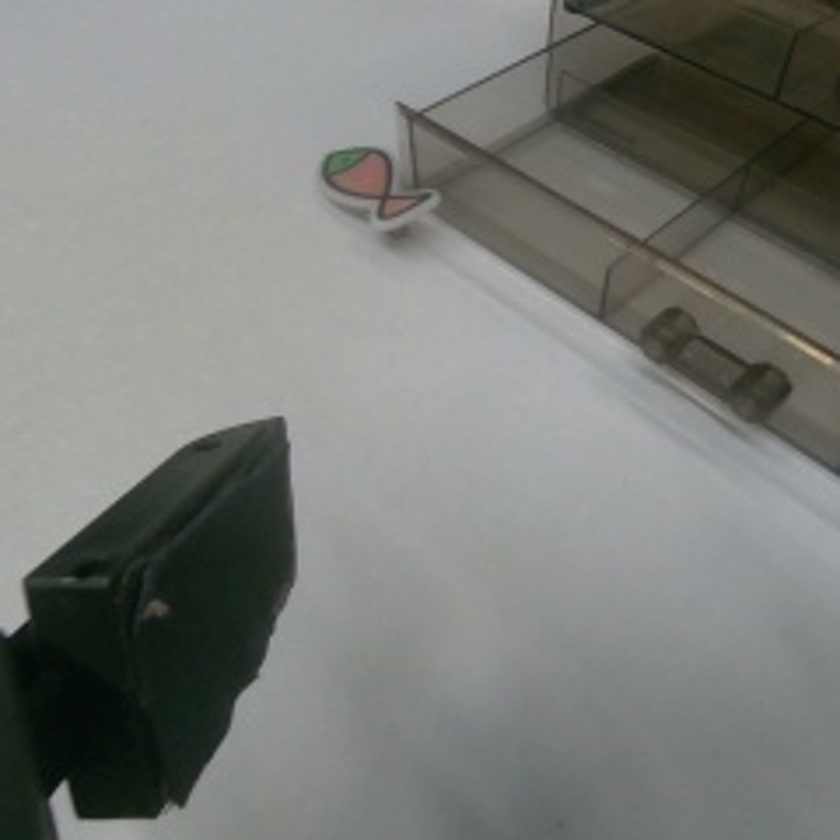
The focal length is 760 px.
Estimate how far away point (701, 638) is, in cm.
14.9
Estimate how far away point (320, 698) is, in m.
0.14
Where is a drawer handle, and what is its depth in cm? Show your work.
Pixel: (754, 386)
Opposite edges: (649, 325), (777, 404)
Apparent size = √((777 - 649)² + (404 - 325)²) = 150 px
Physical size ≈ 3.4 cm
Depth = focal length · physical size / apparent size = 760 · 3.4 / 150 = 17.2 cm
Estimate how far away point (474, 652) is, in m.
0.14
